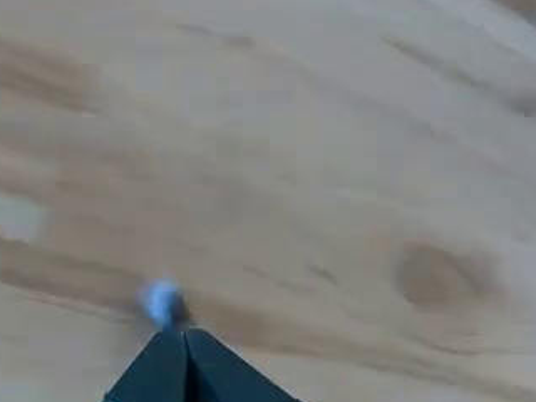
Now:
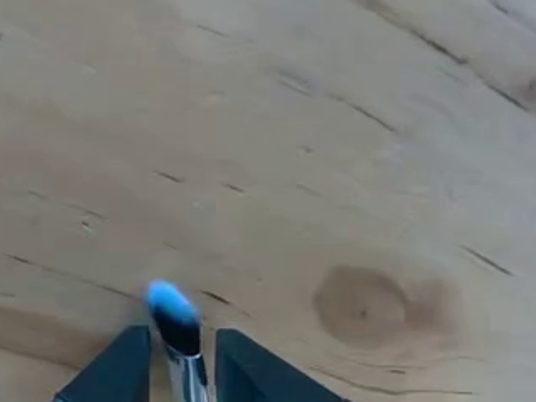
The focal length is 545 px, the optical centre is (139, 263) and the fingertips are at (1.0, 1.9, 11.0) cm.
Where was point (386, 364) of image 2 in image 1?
[455, 328]
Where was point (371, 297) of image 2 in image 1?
[437, 270]
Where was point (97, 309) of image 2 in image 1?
[238, 285]
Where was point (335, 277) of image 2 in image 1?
[408, 252]
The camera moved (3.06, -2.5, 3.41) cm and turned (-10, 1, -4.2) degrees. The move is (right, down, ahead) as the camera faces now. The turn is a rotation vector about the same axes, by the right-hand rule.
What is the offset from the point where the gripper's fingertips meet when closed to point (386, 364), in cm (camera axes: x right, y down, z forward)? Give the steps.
Same point in image 1: (455, 328)
Lens distortion: small
Corrected for the turn = (455, 328) rotated by (10, -1, 4.2) degrees = (438, 255)
Disparity in y = 255 - 364 = -109 px
Pixels from centre = 255 - 263 = -8 px
Depth = (focal length * move down - pixels from centre * move ahead) / disparity = (545 * (-2.5) - (-8) * 3.41) / (-109) = (-1362.5 - (-27.28)) / (-109) = -1335.22 / (-109) = 12.2 cm
Right of the camera = (x - centre x) * depth / focal length = (386 - 139) * 12.2 / 545 = 5.5 cm
Down from the camera = (y - centre y) * depth / focal length = (364 - 263) * 12.2 / 545 = 2.3 cm
From the fingertips = (right, down, depth) - fingertips = (5.5, 2.3, 12.2) - (1.0, 1.9, 11.0) = (4.5, 0.4, 1.2) cm
Between the fingers? maybe
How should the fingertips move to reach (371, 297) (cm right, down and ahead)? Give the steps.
Same point in image 1: (437, 270)
Lens distortion: small
Corrected for the turn = (437, 270) rotated by (10, -1, 4.2) degrees = (430, 196)
Disparity in y = 196 - 297 = -101 px
Pixels from centre = 196 - 263 = -67 px
Depth = (focal length * move down - pixels from centre * move ahead) / disparity = (545 * (-2.5) - (-67) * 3.41) / (-101) = (-1362.5 - (-228.47)) / (-101) = -1134.03 / (-101) = 11.2 cm
Right of the camera = (x - centre x) * depth / focal length = (371 - 139) * 11.2 / 545 = 4.8 cm
Down from the camera = (y - centre y) * depth / focal length = (297 - 263) * 11.2 / 545 = 0.7 cm
From the fingertips = (right, down, depth) - fingertips = (4.8, 0.7, 11.2) - (1.0, 1.9, 11.0) = (3.8, -1.2, 0.2) cm
Between the fingers? maybe
